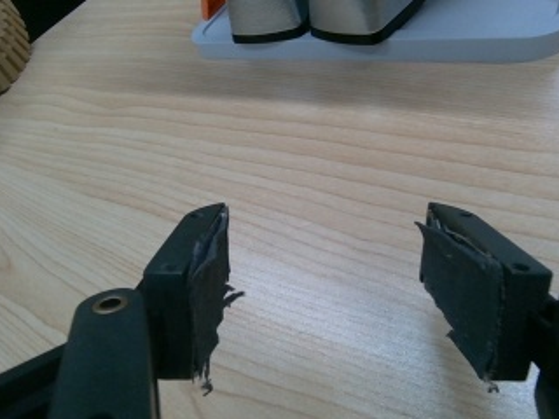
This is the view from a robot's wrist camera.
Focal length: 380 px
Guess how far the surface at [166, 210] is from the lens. Roughly 0.194 metres.
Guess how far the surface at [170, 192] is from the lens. Roughly 0.201 metres.
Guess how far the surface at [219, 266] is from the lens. Roughly 0.086 metres.
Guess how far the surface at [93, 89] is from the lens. Roughly 0.312 metres.
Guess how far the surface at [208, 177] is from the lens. Roughly 0.198 metres.
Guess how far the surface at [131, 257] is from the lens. Roughly 0.183 metres.
